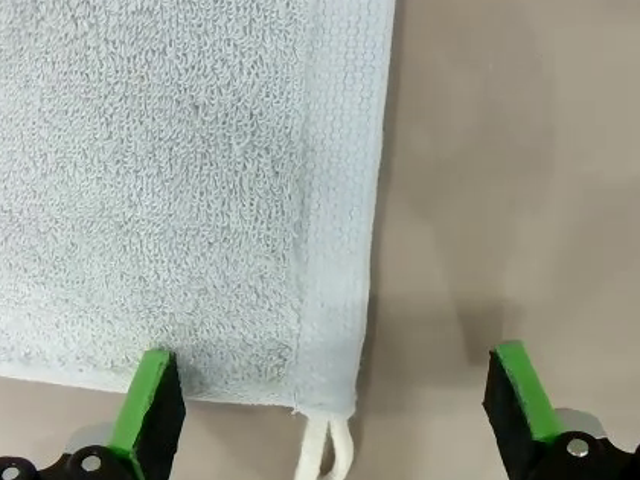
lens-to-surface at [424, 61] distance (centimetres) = 12
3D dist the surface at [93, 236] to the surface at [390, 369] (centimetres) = 9
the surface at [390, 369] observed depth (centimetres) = 15
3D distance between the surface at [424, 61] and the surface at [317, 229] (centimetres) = 5
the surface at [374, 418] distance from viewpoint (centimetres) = 16
